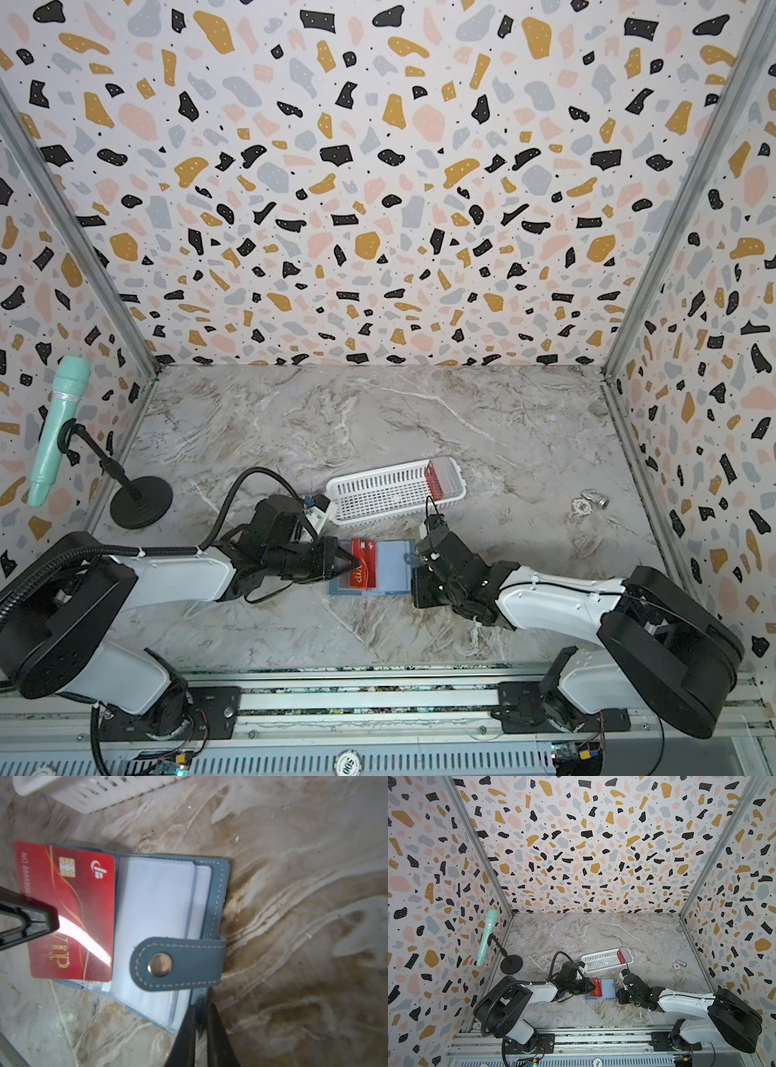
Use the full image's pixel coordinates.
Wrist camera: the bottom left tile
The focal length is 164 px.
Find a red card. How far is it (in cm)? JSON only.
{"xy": [67, 907], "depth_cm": 11.0}
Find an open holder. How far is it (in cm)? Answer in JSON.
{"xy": [218, 896], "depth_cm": 9.2}
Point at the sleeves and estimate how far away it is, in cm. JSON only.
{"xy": [153, 907], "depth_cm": 10.5}
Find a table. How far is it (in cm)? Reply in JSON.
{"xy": [324, 902], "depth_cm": 7.8}
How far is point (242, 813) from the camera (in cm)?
9.4
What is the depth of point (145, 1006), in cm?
10.9
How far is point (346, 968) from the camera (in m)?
0.074
